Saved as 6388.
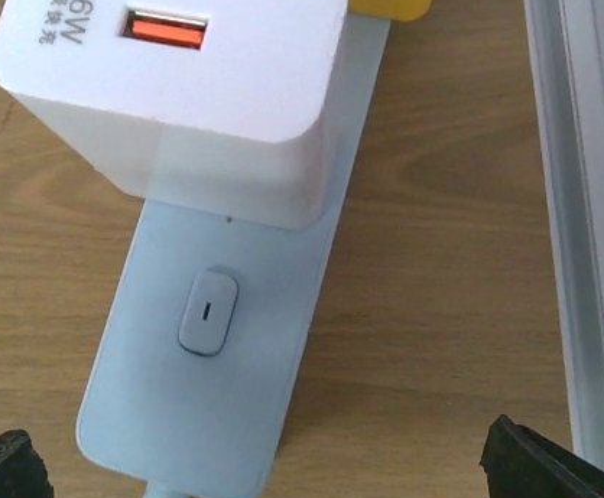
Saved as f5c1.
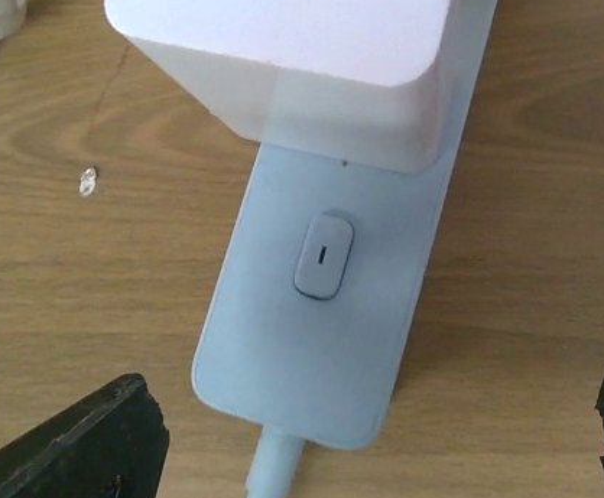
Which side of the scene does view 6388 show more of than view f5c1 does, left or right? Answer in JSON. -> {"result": "right"}
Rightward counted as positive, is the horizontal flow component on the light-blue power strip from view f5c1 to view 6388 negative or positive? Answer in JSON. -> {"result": "negative"}
